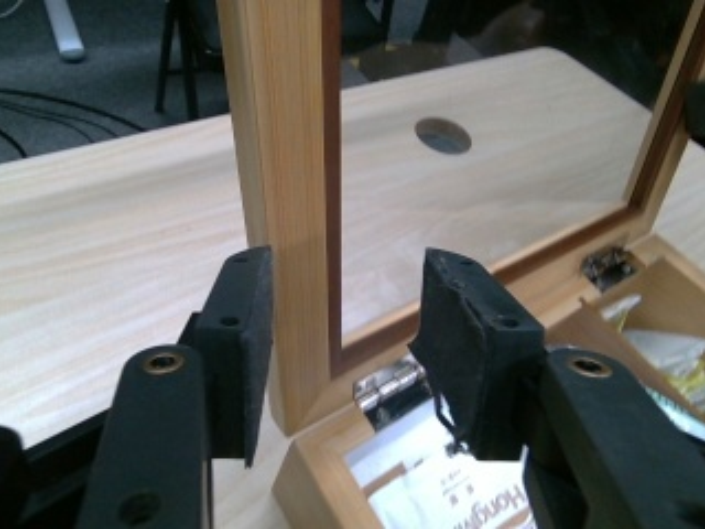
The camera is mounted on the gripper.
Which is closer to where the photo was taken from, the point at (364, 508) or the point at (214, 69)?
point at (364, 508)
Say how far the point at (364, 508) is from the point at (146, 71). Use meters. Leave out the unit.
1.562
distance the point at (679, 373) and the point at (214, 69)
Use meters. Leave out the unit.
0.852
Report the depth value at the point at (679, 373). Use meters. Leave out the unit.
0.252
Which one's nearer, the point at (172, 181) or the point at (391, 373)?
point at (391, 373)
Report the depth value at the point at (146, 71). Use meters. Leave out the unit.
1.410
